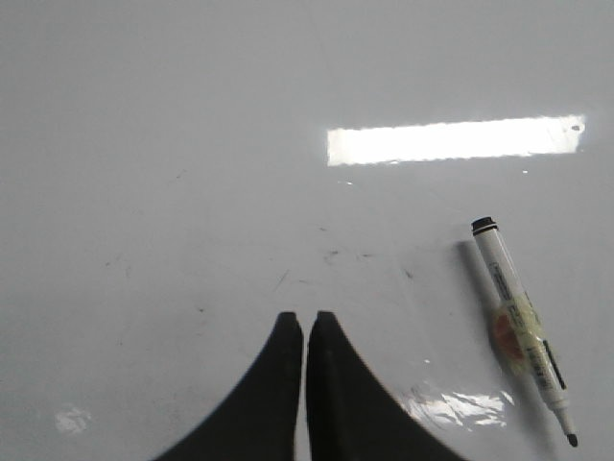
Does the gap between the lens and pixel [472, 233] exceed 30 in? No
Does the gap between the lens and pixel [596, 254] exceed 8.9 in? Yes
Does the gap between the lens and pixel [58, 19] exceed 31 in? No
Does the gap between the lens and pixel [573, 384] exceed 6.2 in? Yes
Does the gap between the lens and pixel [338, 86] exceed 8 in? Yes
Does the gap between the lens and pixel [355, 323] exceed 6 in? Yes
